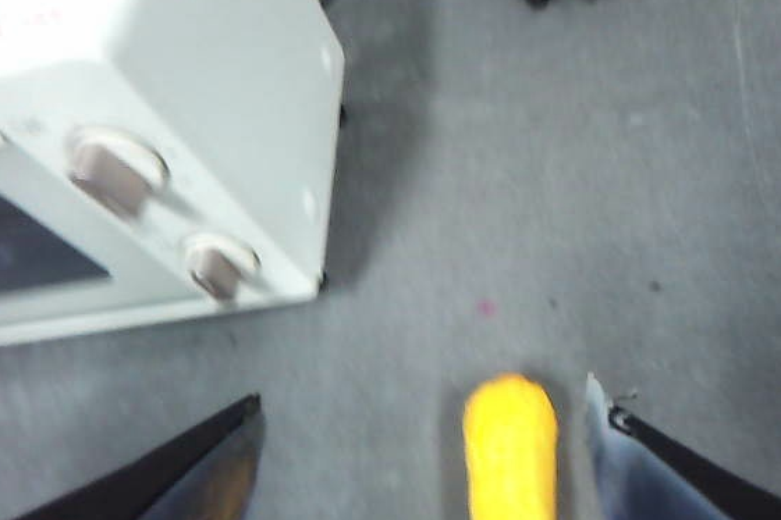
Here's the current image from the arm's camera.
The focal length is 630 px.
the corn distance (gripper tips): 163 mm
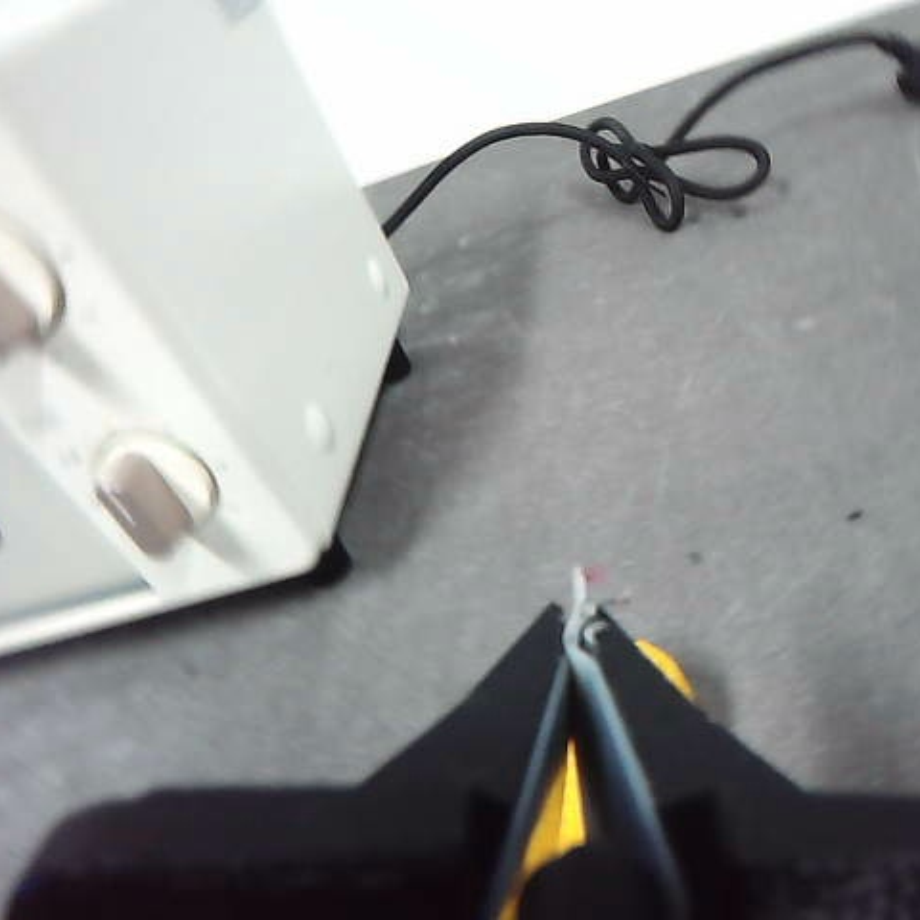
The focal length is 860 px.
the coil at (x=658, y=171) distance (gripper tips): 402 mm
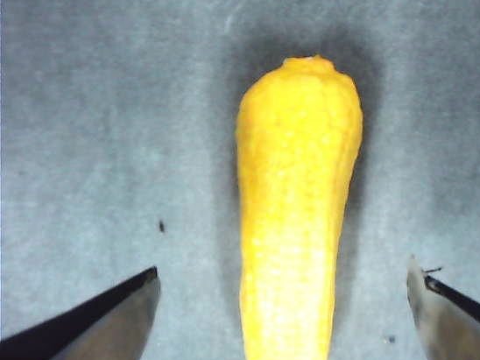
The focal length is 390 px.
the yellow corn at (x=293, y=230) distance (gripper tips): 26 mm
